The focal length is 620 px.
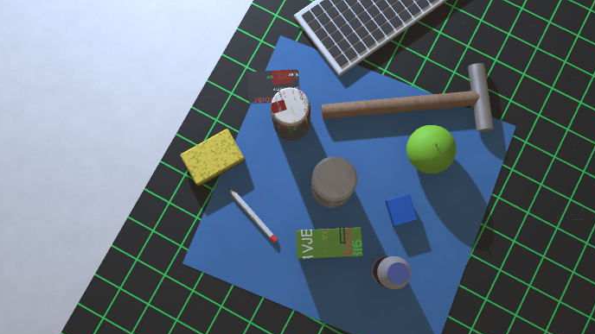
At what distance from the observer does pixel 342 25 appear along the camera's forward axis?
3.394 ft

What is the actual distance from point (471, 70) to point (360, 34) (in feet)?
0.64

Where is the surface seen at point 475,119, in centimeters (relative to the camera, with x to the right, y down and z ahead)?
(29.3, -7.8, 101.2)

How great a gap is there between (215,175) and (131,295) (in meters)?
0.23

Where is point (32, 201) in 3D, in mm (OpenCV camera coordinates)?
(-805, 105, 1875)

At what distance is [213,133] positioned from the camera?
102.6 cm

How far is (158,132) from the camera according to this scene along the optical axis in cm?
190.1

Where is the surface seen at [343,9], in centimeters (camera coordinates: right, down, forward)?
(7.8, -26.6, 103.5)

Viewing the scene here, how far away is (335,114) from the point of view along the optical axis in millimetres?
1004

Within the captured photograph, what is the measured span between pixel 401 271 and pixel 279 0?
508 mm

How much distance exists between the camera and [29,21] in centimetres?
195.9

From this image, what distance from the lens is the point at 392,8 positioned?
1.04 m

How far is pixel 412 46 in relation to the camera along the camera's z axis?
1.04 meters

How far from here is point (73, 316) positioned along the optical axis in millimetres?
985

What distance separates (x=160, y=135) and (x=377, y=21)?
104.2 cm

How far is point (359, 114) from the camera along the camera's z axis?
1.01m
